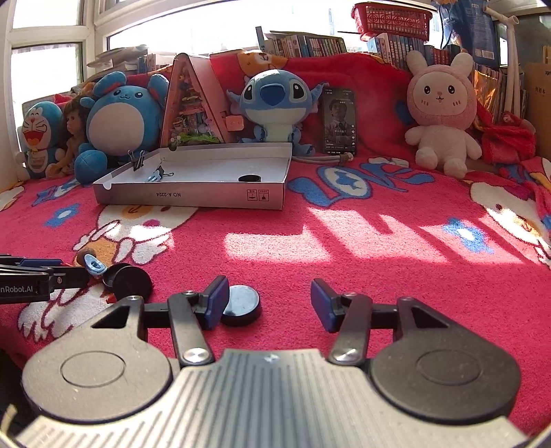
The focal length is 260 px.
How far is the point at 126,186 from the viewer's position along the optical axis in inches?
12.56

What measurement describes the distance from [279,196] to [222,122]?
304 millimetres

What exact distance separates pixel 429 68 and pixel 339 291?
522 millimetres

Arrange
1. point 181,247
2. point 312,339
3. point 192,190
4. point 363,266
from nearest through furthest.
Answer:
point 312,339 < point 363,266 < point 181,247 < point 192,190

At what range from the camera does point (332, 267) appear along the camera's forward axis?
0.214m

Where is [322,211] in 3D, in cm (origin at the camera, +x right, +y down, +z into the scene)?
(5.9, -1.0, 30.4)

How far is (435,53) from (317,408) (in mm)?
742

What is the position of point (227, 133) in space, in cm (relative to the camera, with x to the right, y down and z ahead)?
(-9.6, -18.4, 52.1)

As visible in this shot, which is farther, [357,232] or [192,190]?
[192,190]

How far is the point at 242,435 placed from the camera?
3.3 cm

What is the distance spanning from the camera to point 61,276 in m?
0.154

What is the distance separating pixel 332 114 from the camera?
52.6 cm

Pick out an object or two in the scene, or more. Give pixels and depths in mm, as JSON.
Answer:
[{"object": "box", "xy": [193, 198], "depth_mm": 315}, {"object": "phone", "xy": [339, 120], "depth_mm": 527}, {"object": "black puck", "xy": [240, 304], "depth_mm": 168}, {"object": "red basket", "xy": [391, 17], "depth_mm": 439}]

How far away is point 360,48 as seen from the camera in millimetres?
544

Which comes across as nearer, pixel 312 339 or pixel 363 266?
pixel 312 339

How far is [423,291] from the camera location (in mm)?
176

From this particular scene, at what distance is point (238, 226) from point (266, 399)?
0.242 meters

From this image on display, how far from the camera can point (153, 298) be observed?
0.185 m
